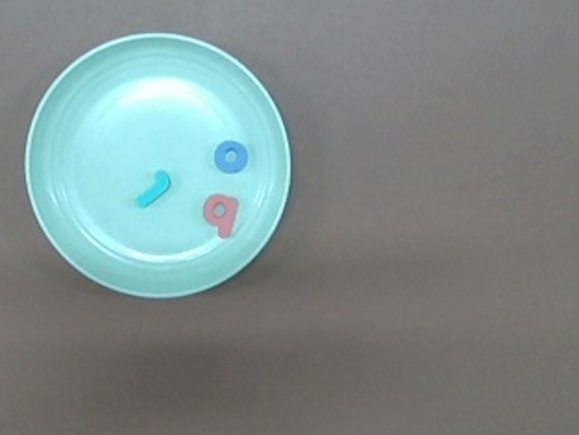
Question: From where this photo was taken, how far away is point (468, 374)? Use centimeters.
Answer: About 60.3 cm.

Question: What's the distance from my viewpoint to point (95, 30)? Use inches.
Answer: I'd say 20.9 in.

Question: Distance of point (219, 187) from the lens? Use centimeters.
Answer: Its depth is about 55.2 cm.

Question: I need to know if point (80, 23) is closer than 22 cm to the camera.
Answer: no

